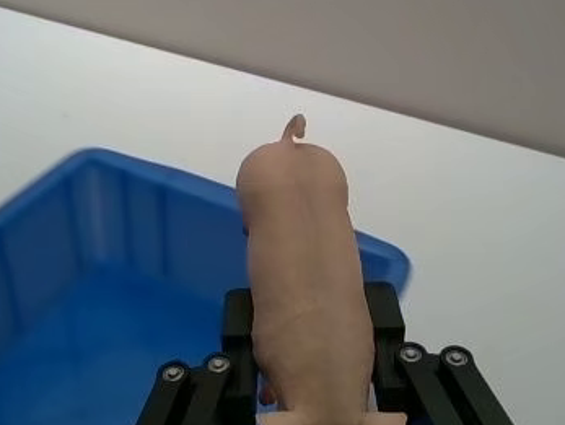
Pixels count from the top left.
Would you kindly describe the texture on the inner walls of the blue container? Vertical ribs or ridges
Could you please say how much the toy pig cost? I'm sorry, but I can't tell the toy pig's price from the photo.
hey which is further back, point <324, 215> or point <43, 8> It would be point <43, 8>.
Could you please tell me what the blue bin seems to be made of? The blue bin seems to be made of plastic.
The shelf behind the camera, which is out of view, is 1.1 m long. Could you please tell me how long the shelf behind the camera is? 1.1 m
